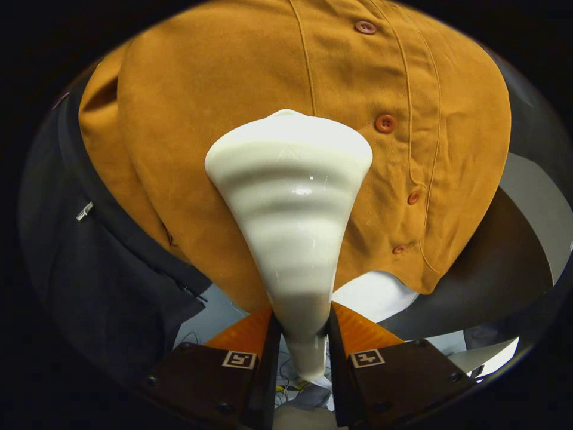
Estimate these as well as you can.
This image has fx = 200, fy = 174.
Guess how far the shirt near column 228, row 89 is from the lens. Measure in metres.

0.094 m.

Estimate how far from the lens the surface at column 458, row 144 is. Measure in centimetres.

11.0 cm.

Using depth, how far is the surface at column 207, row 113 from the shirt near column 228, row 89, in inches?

0.9 in.

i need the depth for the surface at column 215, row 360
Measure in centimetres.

5.6 cm.

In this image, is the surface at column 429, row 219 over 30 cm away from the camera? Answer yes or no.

No.

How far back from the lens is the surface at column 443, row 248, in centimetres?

18.3 cm.

